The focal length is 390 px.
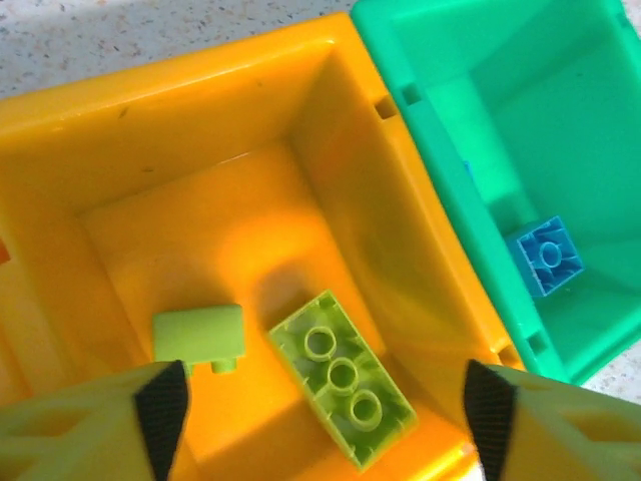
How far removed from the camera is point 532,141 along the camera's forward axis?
0.693 feet

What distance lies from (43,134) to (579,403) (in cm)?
13.1

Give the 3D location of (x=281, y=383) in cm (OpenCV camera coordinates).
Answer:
(-1.7, 6.4, 17.4)

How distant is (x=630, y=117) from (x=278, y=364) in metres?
0.188

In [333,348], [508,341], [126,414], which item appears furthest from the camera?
[333,348]

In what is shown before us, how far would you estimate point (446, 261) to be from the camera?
121mm

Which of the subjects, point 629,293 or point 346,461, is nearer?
point 346,461

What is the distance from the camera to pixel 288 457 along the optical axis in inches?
6.69

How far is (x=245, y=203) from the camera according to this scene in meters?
0.180

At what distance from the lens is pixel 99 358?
0.113 m

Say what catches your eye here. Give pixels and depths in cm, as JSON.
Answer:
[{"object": "green bin", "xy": [471, 101], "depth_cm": 22.6}, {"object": "blue lego", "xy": [548, 256], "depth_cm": 20.3}]

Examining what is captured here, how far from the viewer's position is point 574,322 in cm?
19.7

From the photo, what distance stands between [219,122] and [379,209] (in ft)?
0.211

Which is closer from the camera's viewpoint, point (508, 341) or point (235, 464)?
point (508, 341)

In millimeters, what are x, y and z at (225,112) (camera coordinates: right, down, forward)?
(-32, -43, 130)

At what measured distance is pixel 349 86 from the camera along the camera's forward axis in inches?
4.88

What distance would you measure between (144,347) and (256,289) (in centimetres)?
5.2

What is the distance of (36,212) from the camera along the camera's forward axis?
0.116 meters
